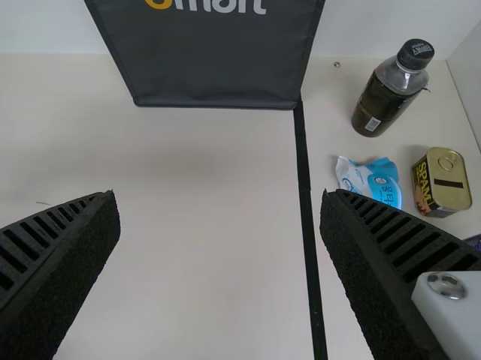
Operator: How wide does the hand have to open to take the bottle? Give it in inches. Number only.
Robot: 3.0
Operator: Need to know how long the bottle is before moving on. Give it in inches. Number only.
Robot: 6.7
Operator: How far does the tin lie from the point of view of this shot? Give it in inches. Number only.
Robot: 17.4
